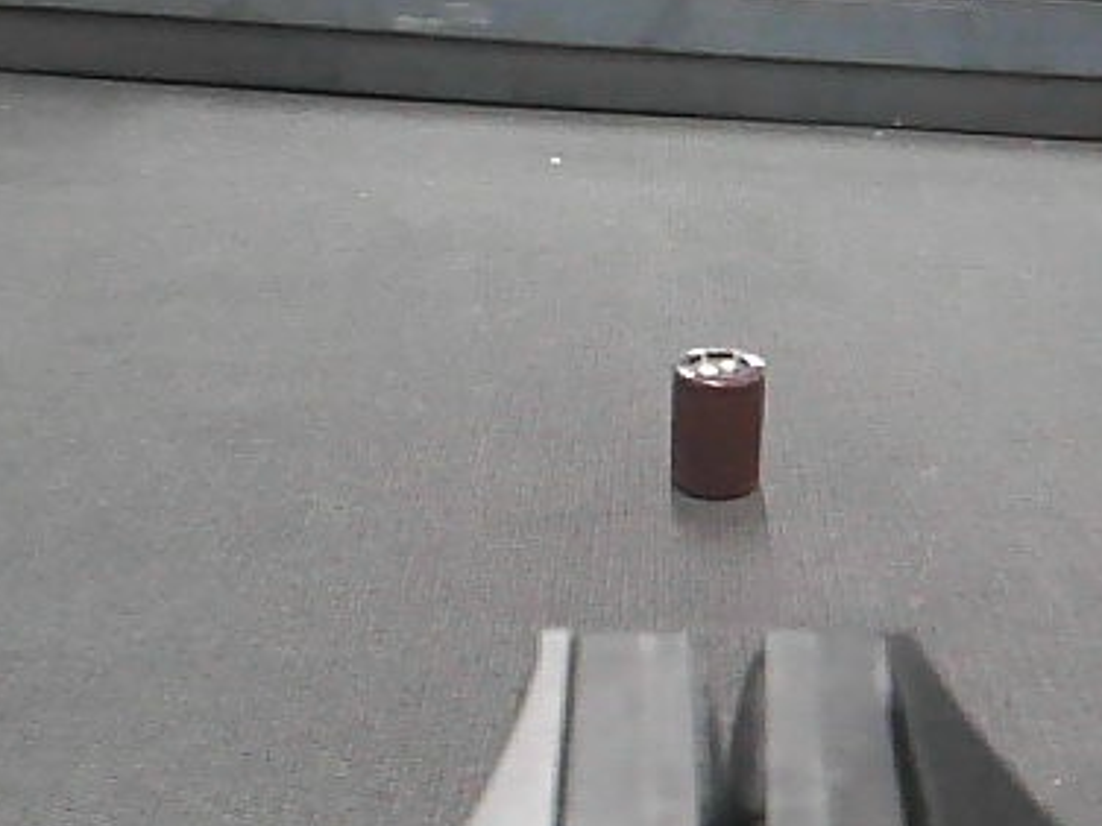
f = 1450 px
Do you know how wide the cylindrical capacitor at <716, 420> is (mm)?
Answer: about 29 mm
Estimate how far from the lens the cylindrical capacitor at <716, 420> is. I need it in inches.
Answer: about 17.8 in
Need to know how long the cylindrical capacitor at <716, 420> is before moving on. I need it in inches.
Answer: about 1.9 in
